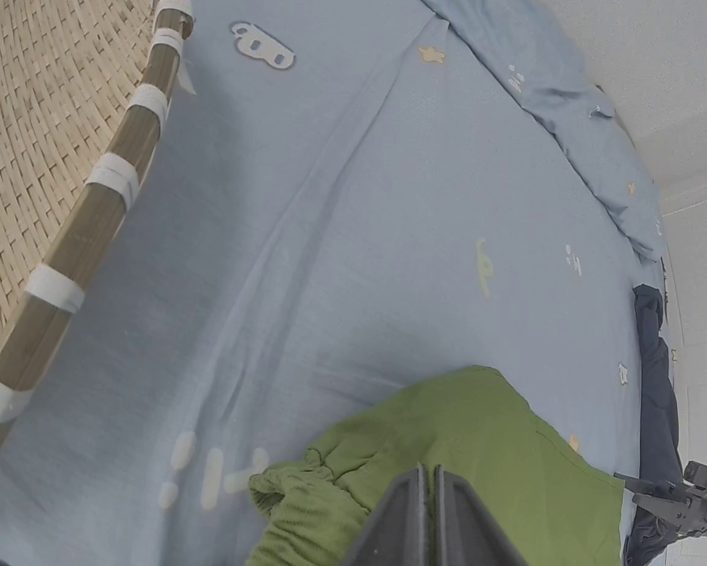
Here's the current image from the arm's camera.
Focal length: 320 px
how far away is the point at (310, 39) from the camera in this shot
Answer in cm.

approx. 21.5cm

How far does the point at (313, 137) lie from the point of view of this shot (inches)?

approx. 7.6in

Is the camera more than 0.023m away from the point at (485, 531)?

yes

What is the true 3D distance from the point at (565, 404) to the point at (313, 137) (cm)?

approx. 33.1cm

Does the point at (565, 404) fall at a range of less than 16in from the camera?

yes

